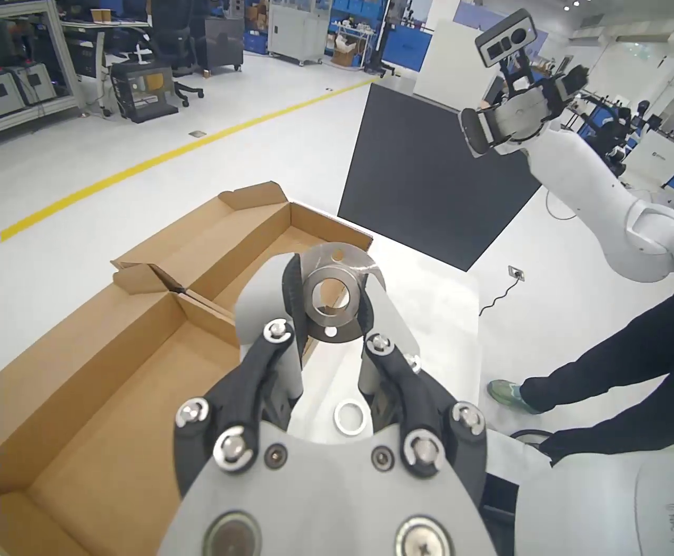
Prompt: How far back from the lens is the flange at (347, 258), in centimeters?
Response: The camera is 13.1 centimeters from the flange at (347, 258).

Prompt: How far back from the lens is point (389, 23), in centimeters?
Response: The camera is 463.8 centimeters from point (389, 23).

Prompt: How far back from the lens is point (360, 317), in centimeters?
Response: The camera is 11.6 centimeters from point (360, 317).

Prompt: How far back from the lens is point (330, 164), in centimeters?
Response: The camera is 244.2 centimeters from point (330, 164).

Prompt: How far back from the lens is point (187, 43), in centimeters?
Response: The camera is 248.1 centimeters from point (187, 43).

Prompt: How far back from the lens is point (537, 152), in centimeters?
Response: The camera is 39.2 centimeters from point (537, 152).

